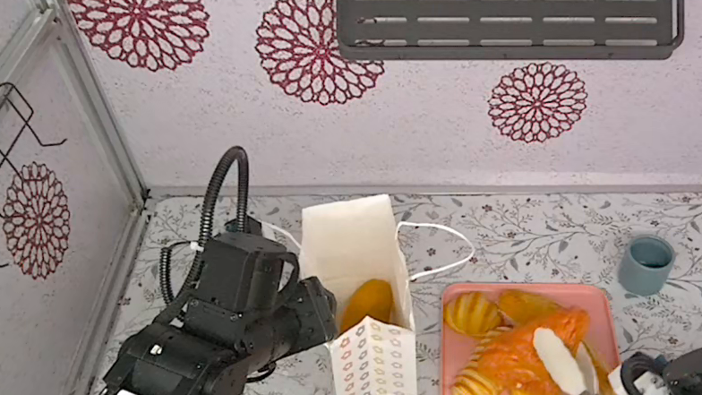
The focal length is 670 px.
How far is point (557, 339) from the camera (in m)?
0.776
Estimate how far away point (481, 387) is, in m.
0.937
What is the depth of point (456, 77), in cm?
110.6
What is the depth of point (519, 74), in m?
1.105
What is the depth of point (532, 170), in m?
1.267
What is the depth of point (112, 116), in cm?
113.7
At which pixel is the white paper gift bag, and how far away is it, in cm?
(373, 365), 80.1 cm
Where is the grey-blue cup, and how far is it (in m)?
(646, 266), 1.049 m
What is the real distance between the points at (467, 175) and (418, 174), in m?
0.094
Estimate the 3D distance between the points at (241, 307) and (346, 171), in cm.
74.2
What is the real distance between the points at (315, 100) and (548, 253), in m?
0.478
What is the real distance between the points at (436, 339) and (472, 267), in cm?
16.5
